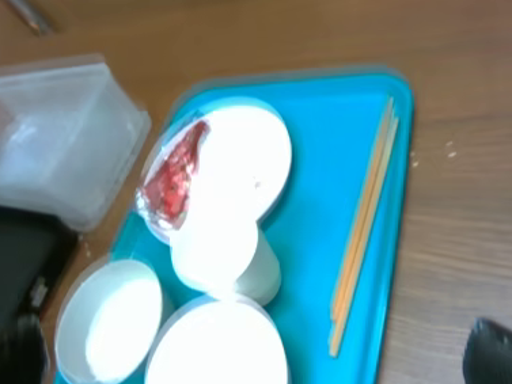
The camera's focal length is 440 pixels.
whats the distance to the teal tray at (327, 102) from the gripper fingers

434 mm

